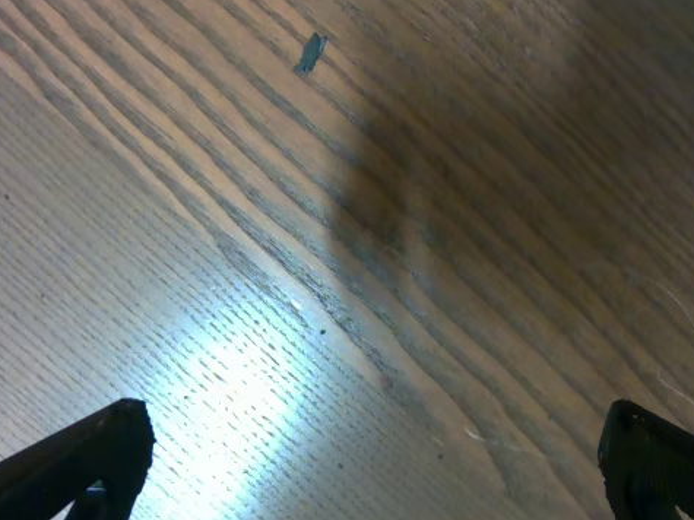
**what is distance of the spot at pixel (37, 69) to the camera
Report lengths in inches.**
Depth: 7 inches.

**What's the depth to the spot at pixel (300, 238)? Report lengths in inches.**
Approximately 7 inches.

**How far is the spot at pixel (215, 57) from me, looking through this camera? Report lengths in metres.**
The spot at pixel (215, 57) sits about 0.17 metres away.

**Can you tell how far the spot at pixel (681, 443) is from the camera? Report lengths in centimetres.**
Looks like 7 centimetres.

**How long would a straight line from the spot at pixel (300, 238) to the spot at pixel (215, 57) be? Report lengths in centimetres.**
Somewhere around 7 centimetres.

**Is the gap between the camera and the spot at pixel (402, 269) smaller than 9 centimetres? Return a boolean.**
false

